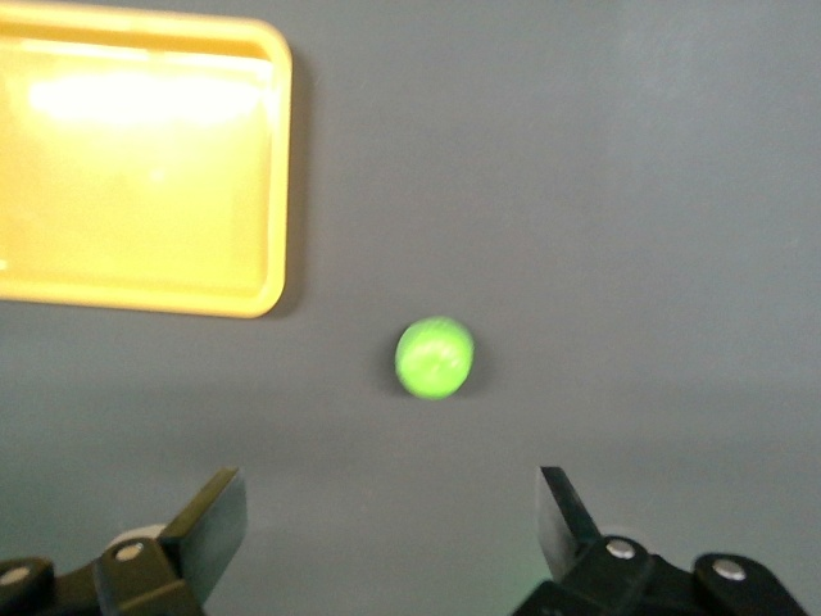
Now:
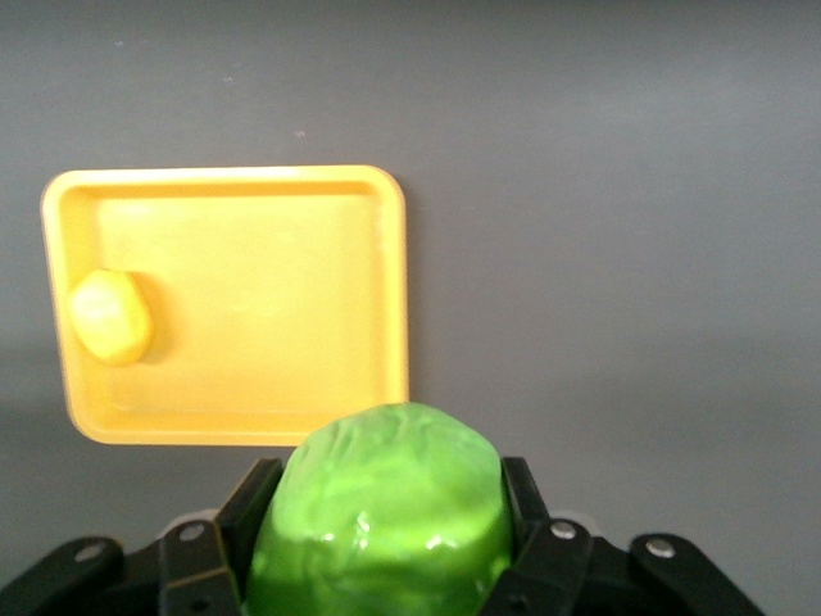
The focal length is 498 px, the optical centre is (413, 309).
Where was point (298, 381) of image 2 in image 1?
[181, 248]
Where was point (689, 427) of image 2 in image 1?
[563, 327]
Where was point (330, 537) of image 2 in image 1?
out of view
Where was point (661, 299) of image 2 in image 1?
[543, 195]
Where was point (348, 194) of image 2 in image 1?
[240, 58]
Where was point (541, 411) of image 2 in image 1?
[421, 298]
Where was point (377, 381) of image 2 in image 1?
[260, 254]
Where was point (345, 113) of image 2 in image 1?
out of view
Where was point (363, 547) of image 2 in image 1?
out of view
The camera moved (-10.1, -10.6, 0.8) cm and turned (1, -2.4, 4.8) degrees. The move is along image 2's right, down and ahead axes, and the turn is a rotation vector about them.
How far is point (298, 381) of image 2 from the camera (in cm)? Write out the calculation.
Match in image 1: (181, 248)
Lens distortion: small
With the camera's turn undone = (181, 248) rotated by (-1, 2.4, -4.8) degrees = (202, 276)
Parallax in y = 276 - 381 = -105 px
Pixels from centre = 276 - 309 = -33 px
Depth = (focal length * move down - pixels from centre * move ahead) / parallax = (498 * (-10.6) - (-33) * 0.8) / (-105) = (-5278.8 - (-26.4)) / (-105) = -5252.4 / (-105) = 50.0 cm
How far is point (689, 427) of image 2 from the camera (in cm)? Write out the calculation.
Match in image 1: (563, 327)
Lens distortion: small
With the camera's turn undone = (563, 327) rotated by (-1, 2.4, -4.8) degrees = (587, 322)
Parallax in y = 322 - 427 = -105 px
Pixels from centre = 322 - 309 = 13 px
Depth = (focal length * move down - pixels from centre * move ahead) / parallax = (498 * (-10.6) - 13 * 0.8) / (-105) = (-5278.8 - 10.4) / (-105) = -5289.2 / (-105) = 50.4 cm
